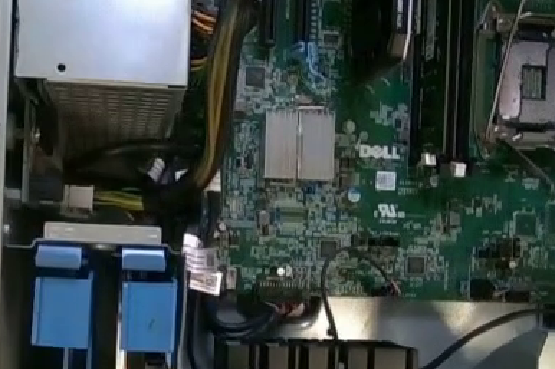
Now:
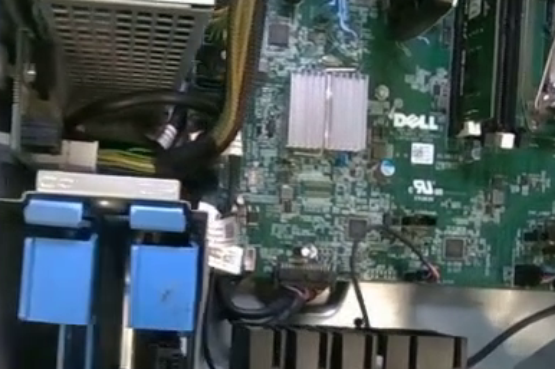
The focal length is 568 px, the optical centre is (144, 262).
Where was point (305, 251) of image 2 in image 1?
[281, 271]
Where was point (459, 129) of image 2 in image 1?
[418, 159]
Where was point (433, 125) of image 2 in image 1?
[395, 155]
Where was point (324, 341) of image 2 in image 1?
[292, 354]
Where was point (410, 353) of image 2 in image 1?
[368, 364]
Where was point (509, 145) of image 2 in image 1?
[462, 173]
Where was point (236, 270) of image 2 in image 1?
[217, 292]
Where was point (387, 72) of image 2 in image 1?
[353, 108]
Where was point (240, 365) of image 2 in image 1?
out of view
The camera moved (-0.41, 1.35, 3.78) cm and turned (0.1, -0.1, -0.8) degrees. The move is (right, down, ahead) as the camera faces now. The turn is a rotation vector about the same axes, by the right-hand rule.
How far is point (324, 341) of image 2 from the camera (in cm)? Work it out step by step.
Same point in image 1: (292, 354)
Lens distortion: small
Corrected for the turn = (292, 354) rotated by (-0.1, 0.1, 0.8) degrees = (292, 357)
Parallax in x = 292 - 324 = -32 px
Pixels from centre = 292 - 144 = 148 px
Depth = (focal length * move right - pixels from centre * move ahead) / parallax = (568 * (-0.41) - 148 * 3.78) / (-32) = (-232.88 - 559.44) / (-32) = -792.32 / (-32) = 24.8 cm
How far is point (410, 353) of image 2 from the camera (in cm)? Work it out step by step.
Same point in image 1: (368, 364)
Lens distortion: small
Corrected for the turn = (368, 364) rotated by (-0.1, 0.1, 0.8) degrees = (368, 368)
Parallax in x = 368 - 410 = -42 px
Pixels from centre = 368 - 144 = 224 px
Depth = (focal length * move right - pixels from centre * move ahead) / parallax = (568 * (-0.41) - 224 * 3.78) / (-42) = (-232.88 - 846.72) / (-42) = -1079.6 / (-42) = 25.7 cm
